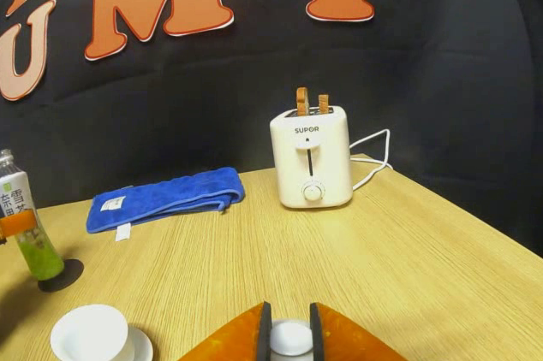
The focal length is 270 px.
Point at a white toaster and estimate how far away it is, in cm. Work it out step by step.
Location: (308, 135)
Edges: (274, 160), (350, 154)
Apparent size = √((350 − 274)² + (160 − 154)²) = 76 px
Physical size ≈ 12.1 cm
Depth = focal length × physical size ÷ apparent size = 270 × 12.1 ÷ 76 = 43.0 cm
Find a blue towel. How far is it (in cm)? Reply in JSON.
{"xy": [205, 191], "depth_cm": 53.2}
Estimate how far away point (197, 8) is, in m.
0.454
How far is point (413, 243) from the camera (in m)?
0.316
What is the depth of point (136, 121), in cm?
56.0
